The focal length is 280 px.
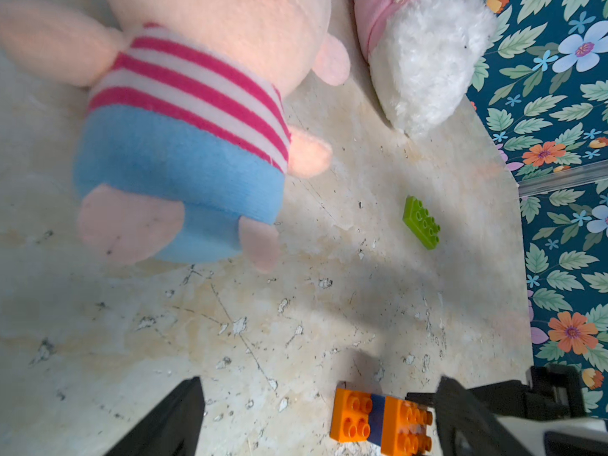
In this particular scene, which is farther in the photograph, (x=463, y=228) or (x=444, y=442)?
(x=463, y=228)

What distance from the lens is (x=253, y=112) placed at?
0.397ft

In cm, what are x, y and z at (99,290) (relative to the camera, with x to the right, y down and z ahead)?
(-9.3, 2.7, 13.7)

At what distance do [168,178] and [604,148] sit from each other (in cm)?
93.2

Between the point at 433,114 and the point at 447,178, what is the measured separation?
185 millimetres

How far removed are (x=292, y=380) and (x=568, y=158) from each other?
86.3cm

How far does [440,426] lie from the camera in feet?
0.289

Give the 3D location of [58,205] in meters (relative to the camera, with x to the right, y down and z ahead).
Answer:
(-0.107, -0.009, 0.133)

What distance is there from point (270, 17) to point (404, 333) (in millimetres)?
276

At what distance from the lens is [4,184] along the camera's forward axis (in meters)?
0.123

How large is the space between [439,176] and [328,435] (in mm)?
348

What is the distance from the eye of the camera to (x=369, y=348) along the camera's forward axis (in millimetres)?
248

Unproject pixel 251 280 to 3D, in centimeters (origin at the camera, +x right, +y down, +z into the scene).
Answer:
(-3.3, 3.2, 18.6)

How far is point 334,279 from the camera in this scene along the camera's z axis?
0.233 meters

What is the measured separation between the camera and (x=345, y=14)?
30.7 centimetres

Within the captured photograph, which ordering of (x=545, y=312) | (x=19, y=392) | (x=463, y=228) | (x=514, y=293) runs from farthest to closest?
(x=545, y=312), (x=514, y=293), (x=463, y=228), (x=19, y=392)

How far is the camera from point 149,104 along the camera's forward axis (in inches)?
4.07

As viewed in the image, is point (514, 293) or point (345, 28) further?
point (514, 293)

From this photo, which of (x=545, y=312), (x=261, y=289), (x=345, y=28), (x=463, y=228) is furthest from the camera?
(x=545, y=312)

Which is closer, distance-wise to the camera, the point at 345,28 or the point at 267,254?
the point at 267,254

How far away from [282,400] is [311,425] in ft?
0.107

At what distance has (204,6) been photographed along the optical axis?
108mm

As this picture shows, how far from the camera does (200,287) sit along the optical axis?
0.542 ft
